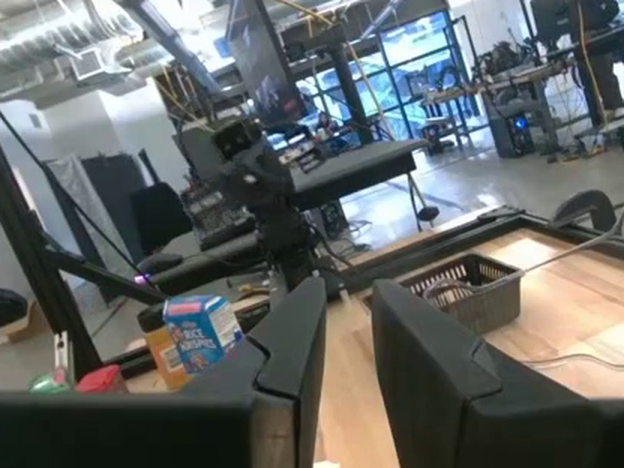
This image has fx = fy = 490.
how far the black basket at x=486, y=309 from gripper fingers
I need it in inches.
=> 17.4 inches
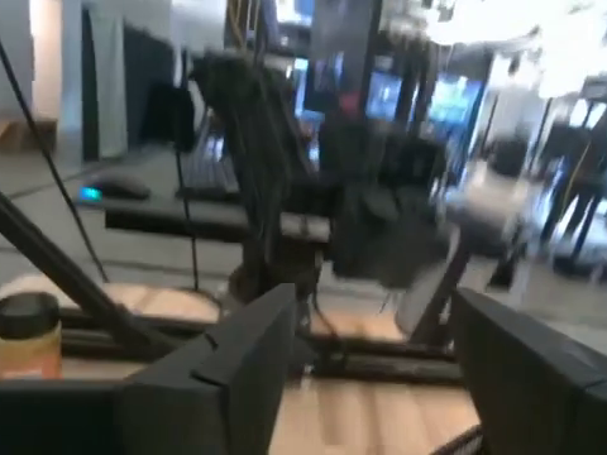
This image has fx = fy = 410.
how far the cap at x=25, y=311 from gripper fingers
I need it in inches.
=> 14.1 inches
